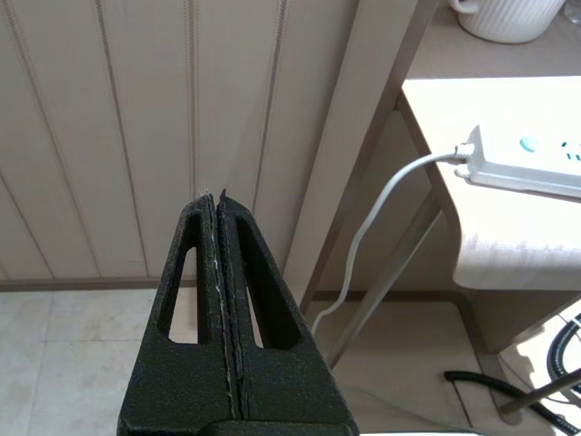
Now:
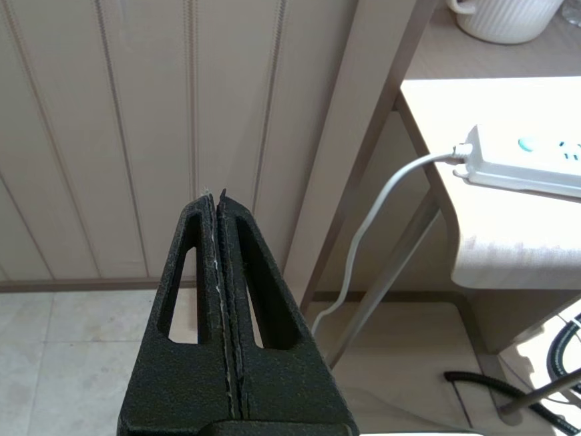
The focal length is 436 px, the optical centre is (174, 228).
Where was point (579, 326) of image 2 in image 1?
[579, 326]
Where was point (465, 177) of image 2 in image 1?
[467, 177]
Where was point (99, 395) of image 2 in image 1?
[99, 394]
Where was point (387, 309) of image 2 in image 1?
[388, 309]
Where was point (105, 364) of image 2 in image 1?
[105, 363]
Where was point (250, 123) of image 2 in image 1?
[250, 123]
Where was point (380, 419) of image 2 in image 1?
[380, 419]
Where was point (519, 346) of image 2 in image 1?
[519, 346]
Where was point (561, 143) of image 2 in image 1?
[564, 144]
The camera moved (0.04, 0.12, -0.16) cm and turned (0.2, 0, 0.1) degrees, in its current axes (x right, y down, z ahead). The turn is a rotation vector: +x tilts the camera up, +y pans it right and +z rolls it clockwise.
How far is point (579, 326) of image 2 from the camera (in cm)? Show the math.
In image 1: (579, 326)
Lens distortion: too large to triangulate
Depth ~ 94.0 cm
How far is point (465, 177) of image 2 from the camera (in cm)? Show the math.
In image 1: (467, 177)
Lens distortion: small
With the camera's turn undone = (467, 177) rotated by (-0.2, 0, -0.1) degrees = (467, 178)
Shift in x = 467 - 465 = 2 px, too small to triangulate
Depth ~ 37.6 cm
